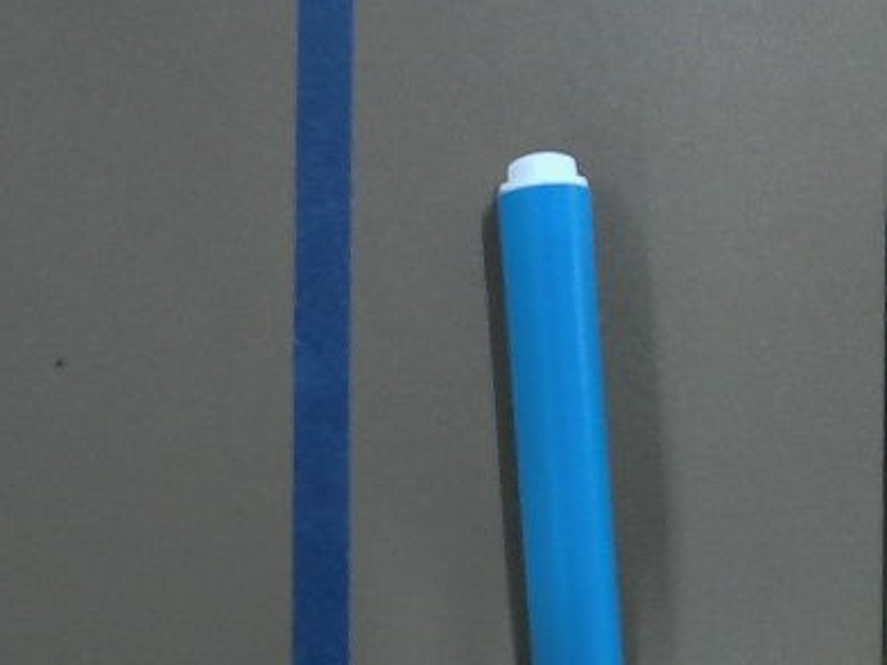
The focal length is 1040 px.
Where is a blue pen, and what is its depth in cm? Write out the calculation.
Location: (546, 218)
Edge pixels: (520, 512), (610, 506)
Span in the image = sqrt((610 - 520)^2 + (512 - 506)^2) = 90 px
Real span: about 1.5 cm
Distance = focal length * real span / span in the image = 1040 * 1.5 / 90 = 17.3 cm
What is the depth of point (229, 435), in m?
0.18
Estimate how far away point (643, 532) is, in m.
0.19
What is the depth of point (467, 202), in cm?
18.8
